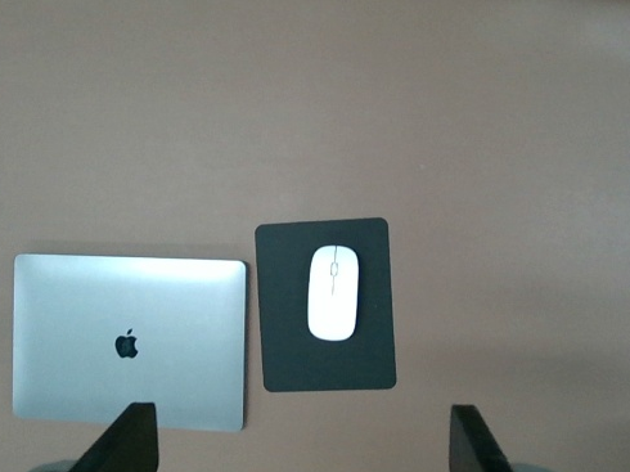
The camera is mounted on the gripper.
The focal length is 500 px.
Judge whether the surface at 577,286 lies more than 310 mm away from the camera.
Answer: Yep.
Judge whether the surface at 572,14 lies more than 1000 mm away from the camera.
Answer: Nope.
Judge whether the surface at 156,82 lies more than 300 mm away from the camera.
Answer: Yep.
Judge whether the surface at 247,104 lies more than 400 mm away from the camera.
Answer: Yep.
